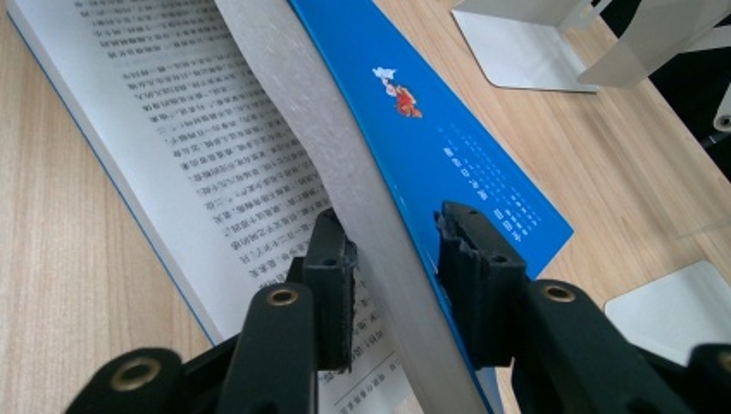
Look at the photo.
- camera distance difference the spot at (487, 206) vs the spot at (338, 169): 8.4 cm.
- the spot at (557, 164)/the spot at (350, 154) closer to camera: The spot at (350, 154).
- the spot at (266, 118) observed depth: 19.5 cm.
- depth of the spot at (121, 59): 18.2 cm.
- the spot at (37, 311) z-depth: 12.6 cm.
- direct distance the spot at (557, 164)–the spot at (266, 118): 20.3 cm.
